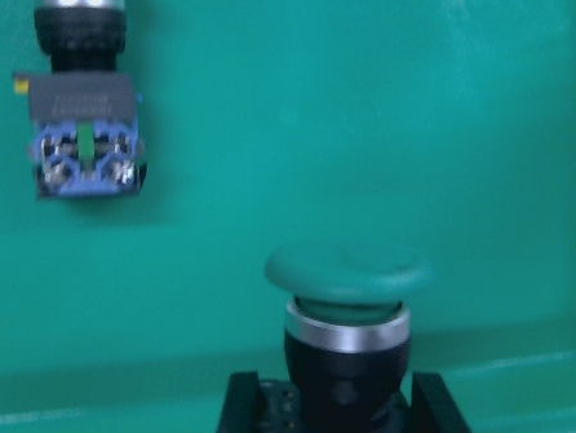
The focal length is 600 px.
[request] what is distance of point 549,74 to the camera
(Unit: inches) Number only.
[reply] 10.1
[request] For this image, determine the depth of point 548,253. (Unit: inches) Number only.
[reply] 10.4
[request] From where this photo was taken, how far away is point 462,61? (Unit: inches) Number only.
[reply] 9.7
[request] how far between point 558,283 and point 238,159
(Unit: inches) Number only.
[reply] 6.0
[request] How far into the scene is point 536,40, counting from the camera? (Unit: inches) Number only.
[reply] 10.0
